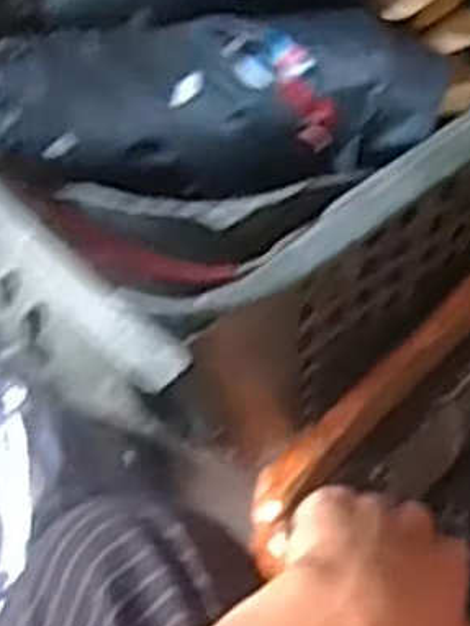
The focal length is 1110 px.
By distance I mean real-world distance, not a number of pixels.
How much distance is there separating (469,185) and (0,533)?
31.8cm

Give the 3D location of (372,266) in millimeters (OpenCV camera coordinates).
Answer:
(56, -19, 448)

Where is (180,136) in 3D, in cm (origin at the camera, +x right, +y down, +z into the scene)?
(-1.8, -6.0, 37.6)

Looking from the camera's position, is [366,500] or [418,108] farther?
[366,500]

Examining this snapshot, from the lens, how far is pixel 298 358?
1.565 ft

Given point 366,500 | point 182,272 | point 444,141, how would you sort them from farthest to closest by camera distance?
point 366,500 → point 182,272 → point 444,141

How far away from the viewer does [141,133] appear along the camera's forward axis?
37.5 cm

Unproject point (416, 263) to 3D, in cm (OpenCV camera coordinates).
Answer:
(7.8, -2.2, 47.2)

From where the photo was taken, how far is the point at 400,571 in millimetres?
410

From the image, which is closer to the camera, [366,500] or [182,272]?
[182,272]

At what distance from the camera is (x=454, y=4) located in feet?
1.398

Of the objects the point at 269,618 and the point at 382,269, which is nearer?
the point at 269,618

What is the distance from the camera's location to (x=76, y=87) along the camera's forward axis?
36.9 centimetres

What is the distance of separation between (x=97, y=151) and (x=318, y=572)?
0.543 ft

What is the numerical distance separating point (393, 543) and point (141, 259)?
145 mm

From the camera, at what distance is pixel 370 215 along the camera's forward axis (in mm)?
361

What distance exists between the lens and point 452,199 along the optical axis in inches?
17.04

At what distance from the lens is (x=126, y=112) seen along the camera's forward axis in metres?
0.372

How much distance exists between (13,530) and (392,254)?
266 millimetres

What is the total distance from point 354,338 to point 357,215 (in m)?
0.140

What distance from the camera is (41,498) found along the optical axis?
58.3 cm

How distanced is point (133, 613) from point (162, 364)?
182 millimetres

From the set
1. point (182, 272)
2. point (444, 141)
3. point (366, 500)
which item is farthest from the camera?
point (366, 500)
